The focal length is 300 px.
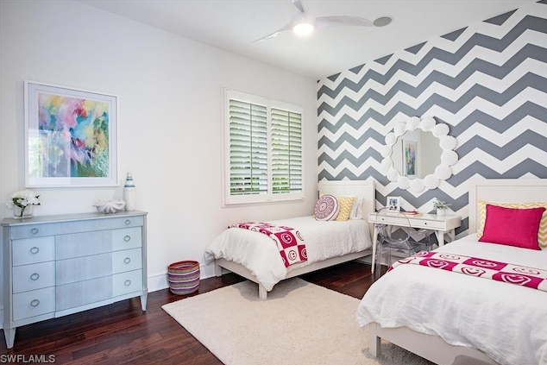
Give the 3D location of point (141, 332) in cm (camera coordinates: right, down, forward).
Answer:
(-102, 116, 231)

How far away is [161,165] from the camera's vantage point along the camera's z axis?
323cm

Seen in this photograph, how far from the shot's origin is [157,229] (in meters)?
3.19

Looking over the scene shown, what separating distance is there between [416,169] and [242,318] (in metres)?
2.75

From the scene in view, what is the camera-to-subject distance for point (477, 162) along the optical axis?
323cm

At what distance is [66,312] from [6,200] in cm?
102

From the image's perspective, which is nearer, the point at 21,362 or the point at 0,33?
the point at 21,362

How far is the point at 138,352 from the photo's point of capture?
2.05 metres

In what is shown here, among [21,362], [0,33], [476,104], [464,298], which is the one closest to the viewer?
[464,298]

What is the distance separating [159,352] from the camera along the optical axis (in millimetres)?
2041

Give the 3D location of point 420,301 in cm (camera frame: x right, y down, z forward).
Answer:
(83, 67, 169)

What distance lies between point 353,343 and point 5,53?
350 cm

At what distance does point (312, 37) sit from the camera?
3.46m

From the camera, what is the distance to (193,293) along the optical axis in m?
3.09

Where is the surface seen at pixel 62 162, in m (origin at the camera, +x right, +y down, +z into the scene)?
(-1.87, -0.18, 2.64)

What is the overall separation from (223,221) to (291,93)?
2.19 m

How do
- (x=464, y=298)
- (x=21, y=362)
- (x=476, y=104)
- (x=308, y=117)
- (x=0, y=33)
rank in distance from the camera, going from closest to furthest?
(x=464, y=298)
(x=21, y=362)
(x=0, y=33)
(x=476, y=104)
(x=308, y=117)

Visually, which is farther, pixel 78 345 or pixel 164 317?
pixel 164 317

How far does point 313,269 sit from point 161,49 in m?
2.92

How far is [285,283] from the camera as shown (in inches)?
132

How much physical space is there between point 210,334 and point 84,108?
7.50 feet

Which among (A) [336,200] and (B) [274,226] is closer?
(B) [274,226]

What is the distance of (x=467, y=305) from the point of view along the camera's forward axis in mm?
1524
